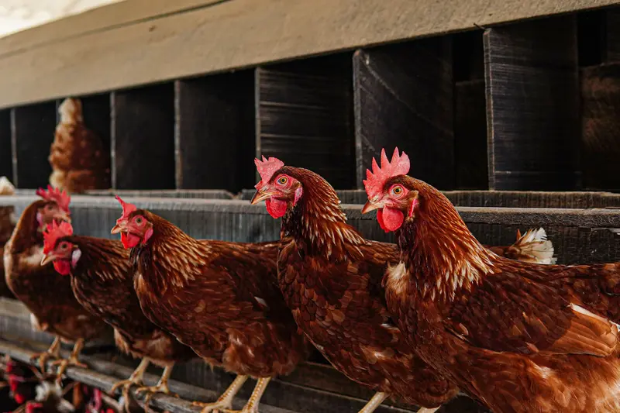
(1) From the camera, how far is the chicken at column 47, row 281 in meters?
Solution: 2.06
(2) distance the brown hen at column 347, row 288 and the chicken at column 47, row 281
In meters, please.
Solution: 0.86
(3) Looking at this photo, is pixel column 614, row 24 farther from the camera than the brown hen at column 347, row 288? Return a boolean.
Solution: True
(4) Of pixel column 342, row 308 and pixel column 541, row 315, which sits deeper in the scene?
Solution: pixel column 342, row 308
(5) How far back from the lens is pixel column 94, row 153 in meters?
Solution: 2.45
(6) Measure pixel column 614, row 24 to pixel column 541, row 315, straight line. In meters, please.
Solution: 0.66
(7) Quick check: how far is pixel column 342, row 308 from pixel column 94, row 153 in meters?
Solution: 1.19
